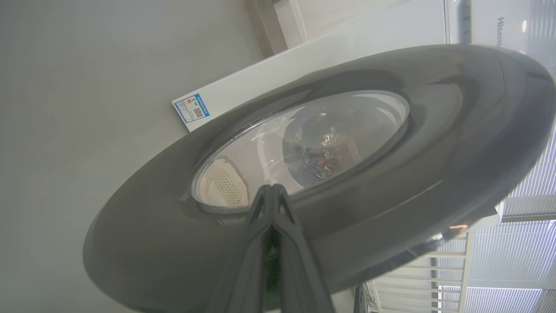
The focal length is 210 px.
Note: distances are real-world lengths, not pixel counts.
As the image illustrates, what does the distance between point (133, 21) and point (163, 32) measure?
0.318 ft

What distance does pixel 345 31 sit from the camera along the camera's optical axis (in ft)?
1.290

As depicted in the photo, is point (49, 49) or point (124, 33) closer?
point (49, 49)

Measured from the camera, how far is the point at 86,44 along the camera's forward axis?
47.6 cm

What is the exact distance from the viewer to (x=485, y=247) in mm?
1279

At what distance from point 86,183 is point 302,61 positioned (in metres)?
0.539

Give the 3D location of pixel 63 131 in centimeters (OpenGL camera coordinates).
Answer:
(-45.7, 7.5, -42.1)

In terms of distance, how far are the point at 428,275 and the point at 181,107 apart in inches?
78.72

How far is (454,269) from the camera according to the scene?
1.457 m

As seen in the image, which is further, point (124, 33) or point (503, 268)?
point (503, 268)

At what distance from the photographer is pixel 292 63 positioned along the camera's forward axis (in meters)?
0.457

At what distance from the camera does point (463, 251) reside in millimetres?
1365

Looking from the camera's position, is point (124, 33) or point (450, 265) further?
point (450, 265)

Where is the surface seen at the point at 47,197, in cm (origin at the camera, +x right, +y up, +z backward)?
(-44.9, -5.8, -38.3)

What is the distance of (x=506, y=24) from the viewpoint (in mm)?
327

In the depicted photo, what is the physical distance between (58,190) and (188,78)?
19.75 inches

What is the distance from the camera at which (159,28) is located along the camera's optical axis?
2.147 ft
